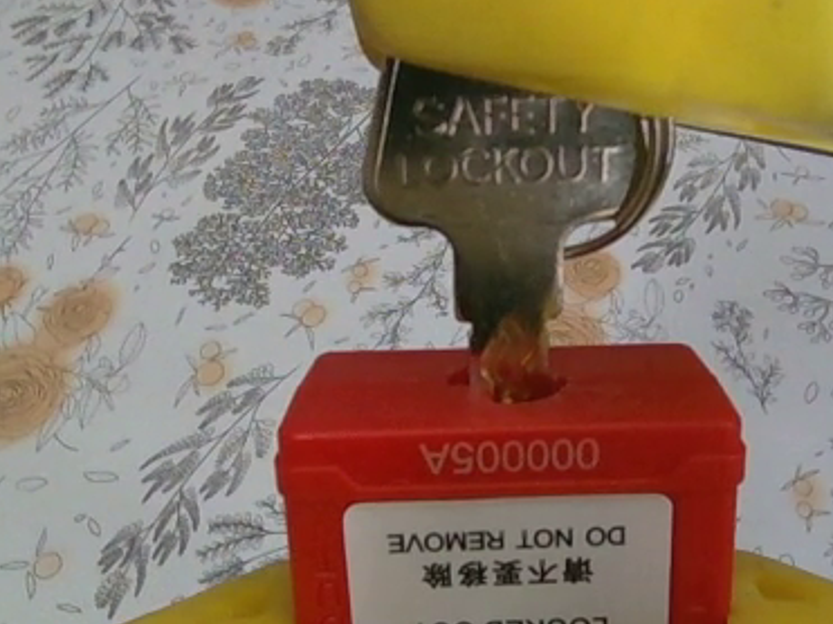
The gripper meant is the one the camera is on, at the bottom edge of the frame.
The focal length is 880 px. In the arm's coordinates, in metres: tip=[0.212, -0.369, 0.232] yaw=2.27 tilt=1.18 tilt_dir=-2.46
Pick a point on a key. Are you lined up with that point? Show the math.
Key: pixel (497, 167)
Going straight down, the gripper lands at: (509, 599)
Error right in the picture ≈ -0.002 m
Error up in the picture ≈ 0.016 m
Picture right, in the arm's axes = (cos(yaw), sin(yaw)) = (cos(2.27), sin(2.27)) = (-0.644, 0.765)
Picture up, in the arm's axes = (-sin(yaw), cos(yaw)) = (-0.765, -0.644)
Move = error right × picture right + error up × picture up = -0.002 × (-0.644, 0.765) + 0.016 × (-0.765, -0.644) = (-0.011, -0.012) m
Target = tip + move = (0.212, -0.369) + (-0.011, -0.012) = (0.201, -0.381) m
Length of the move = √((-0.011)² + (-0.012)²) = 0.016 m
Lined up (within 0.02 m)? 0.016 < 0.02, so yes
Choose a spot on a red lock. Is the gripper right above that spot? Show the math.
Red lock: pixel (513, 515)
Going straight down, the gripper lands at: (509, 599)
Error right in the picture ≈ 0.000 m
Error up in the picture ≈ -0.003 m
Picture right, in the arm's axes = (cos(yaw), sin(yaw)) = (cos(2.27), sin(2.27)) = (-0.644, 0.765)
Picture up, in the arm's axes = (-sin(yaw), cos(yaw)) = (-0.765, -0.644)
Move = error right × picture right + error up × picture up = 0.000 × (-0.644, 0.765) + (-0.003) × (-0.765, -0.644) = (0.002, 0.002) m
Target = tip + move = (0.212, -0.369) + (0.002, 0.002) = (0.214, -0.367) m
Length of the move = √(0.002² + 0.002²) = 0.003 m
Lined up (within 0.02 m)? 0.003 < 0.02, so yes
